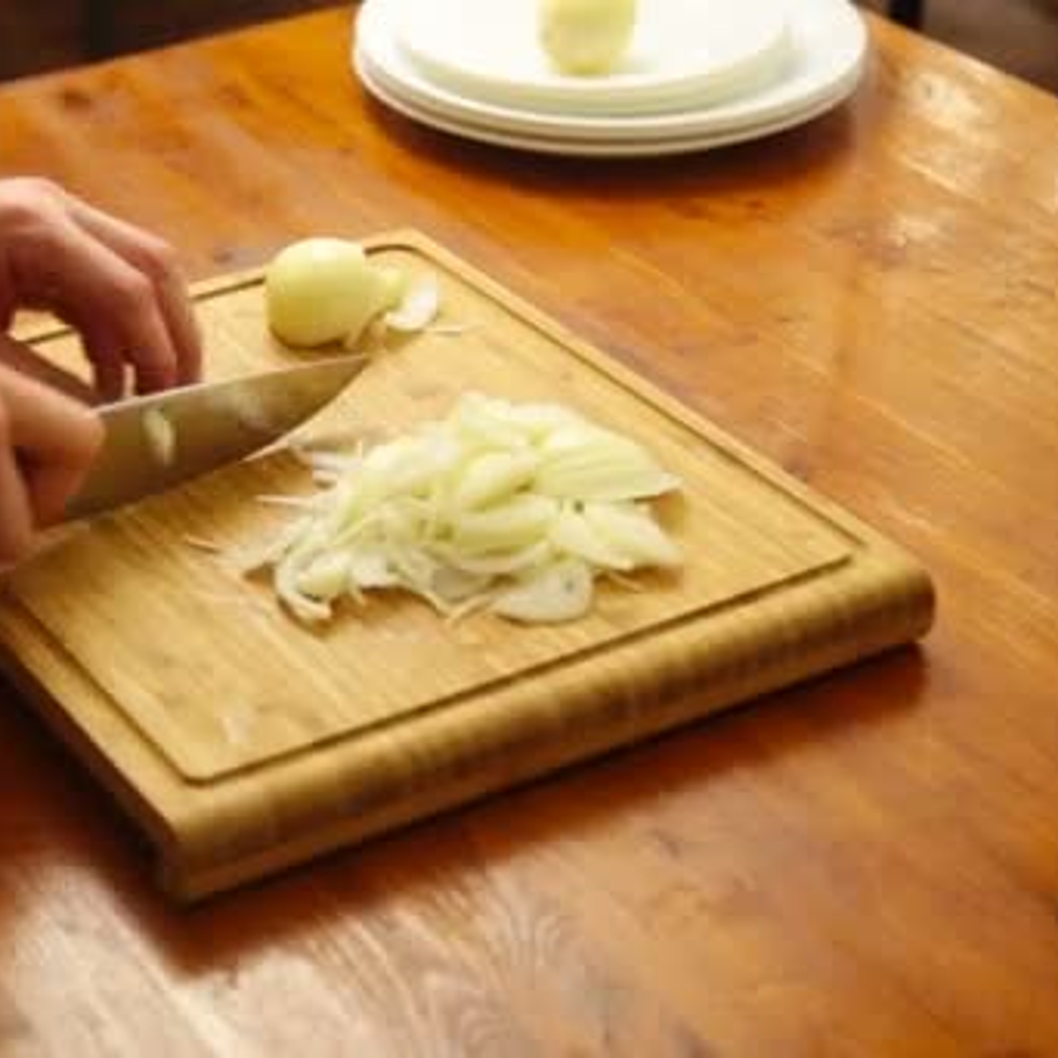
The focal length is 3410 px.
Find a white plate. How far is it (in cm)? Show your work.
Pixel: (589, 143)
Edges: (360, 81), (842, 100)
Span in the image = sqrt((842 - 360)**2 + (100 - 81)**2) = 482 px
Real span ~ 25.4 cm
Distance from the camera = focal length * real span / span in the image = 3410 * 25.4 / 482 = 179.7 cm
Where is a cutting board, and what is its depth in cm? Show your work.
Pixel: (397, 669)
Edges: (7, 669), (898, 549)
Span in the image = sqrt((898 - 7)**2 + (669 - 549)**2) = 899 px
Real span ~ 35.9 cm
Distance from the camera = focal length * real span / span in the image = 3410 * 35.9 / 899 = 136.2 cm
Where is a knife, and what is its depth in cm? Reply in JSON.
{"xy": [112, 481], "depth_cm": 142.8}
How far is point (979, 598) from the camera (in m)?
1.433
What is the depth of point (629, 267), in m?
1.700
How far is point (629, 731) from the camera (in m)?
1.349
